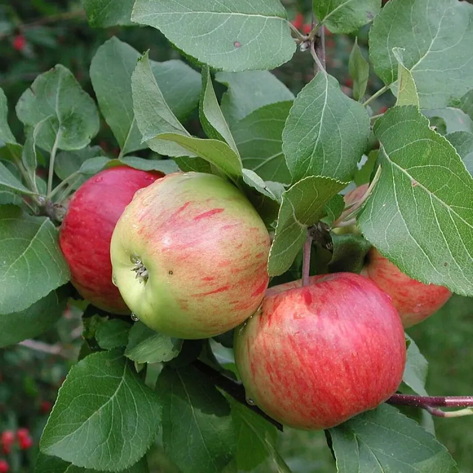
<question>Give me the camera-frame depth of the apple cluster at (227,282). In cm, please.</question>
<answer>Depth: 44.3cm.</answer>
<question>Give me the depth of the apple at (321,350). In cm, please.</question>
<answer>Depth: 45.2cm.</answer>
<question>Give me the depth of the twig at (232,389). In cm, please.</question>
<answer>Depth: 53.0cm.</answer>
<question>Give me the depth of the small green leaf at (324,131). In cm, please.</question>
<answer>Depth: 45.8cm.</answer>
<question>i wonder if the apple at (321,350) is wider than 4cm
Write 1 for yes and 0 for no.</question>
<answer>1</answer>
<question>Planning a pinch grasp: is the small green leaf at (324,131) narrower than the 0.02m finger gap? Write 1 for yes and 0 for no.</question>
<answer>0</answer>
